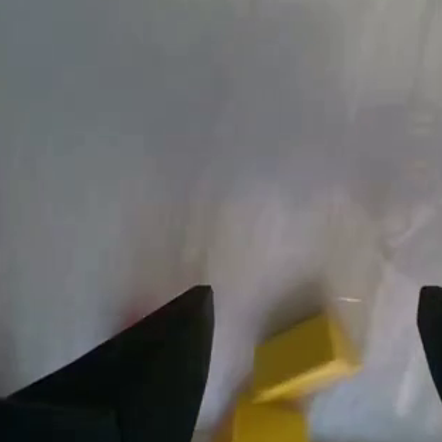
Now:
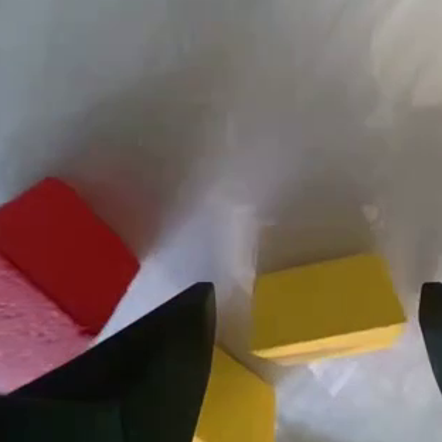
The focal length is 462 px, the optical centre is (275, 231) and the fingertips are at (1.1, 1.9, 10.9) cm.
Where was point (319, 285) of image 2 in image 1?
[297, 345]
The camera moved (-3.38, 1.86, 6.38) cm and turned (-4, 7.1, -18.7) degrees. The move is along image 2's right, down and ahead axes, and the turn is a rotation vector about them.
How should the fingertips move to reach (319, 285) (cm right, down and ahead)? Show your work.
Same point in image 1: (297, 345)
Lens distortion: small
Corrected for the turn = (297, 345) rotated by (4, -7.1, 18.7) degrees = (208, 304)
Shift in x = 208 - 319 = -111 px
Pixels from centre = 208 - 275 = -67 px
Depth = (focal length × move right - pixels from centre × move ahead) / shift = (462 × (-3.38) - (-67) × 6.38) / (-111) = (-1561.56 - (-427.46)) / (-111) = -1134.1 / (-111) = 10.2 cm
Right of the camera = (x - centre x) × depth / focal length = (319 - 275) × 10.2 / 462 = 1.0 cm
Down from the camera = (y - centre y) × depth / focal length = (285 - 231) × 10.2 / 462 = 1.2 cm
From the fingertips = (right, down, depth) - fingertips = (1.0, 1.2, 10.2) - (1.1, 1.9, 10.9) = (-0.1, -0.7, -0.7) cm
Between the fingers? yes
